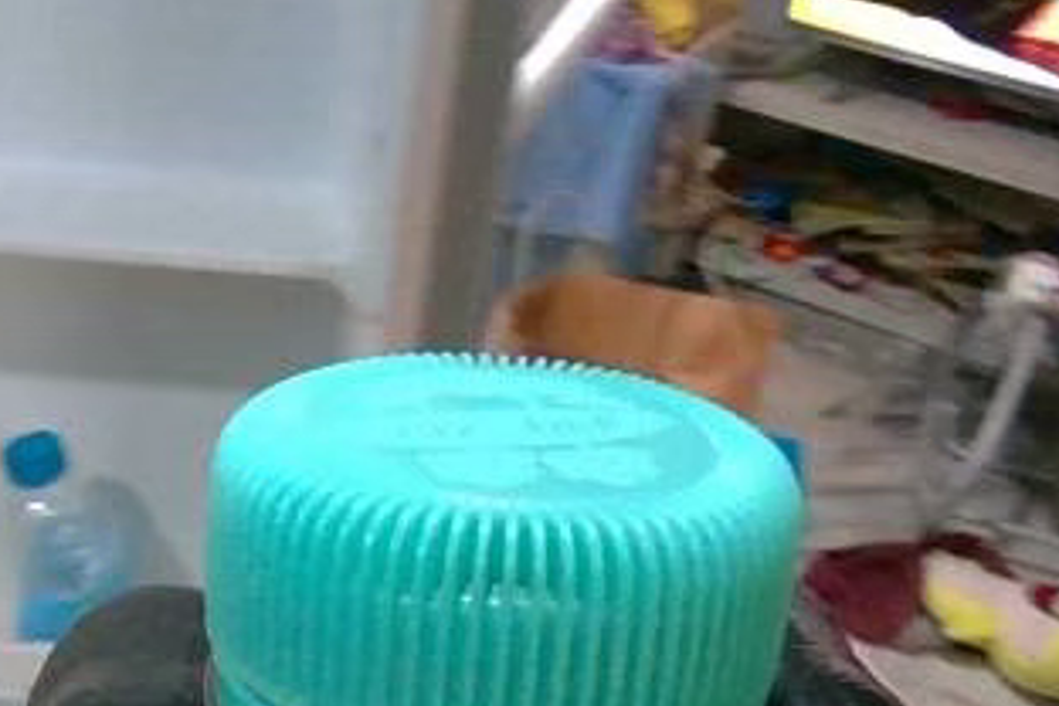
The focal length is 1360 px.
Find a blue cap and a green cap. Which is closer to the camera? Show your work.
Blue cap: at (39, 453), depth ≈ 64.5 cm
Green cap: at (500, 575), depth ≈ 6.2 cm
Compare the depths: 6.2 < 64.5
Answer: green cap
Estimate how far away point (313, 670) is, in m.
0.066
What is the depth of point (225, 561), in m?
0.070
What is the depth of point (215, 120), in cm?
59.3
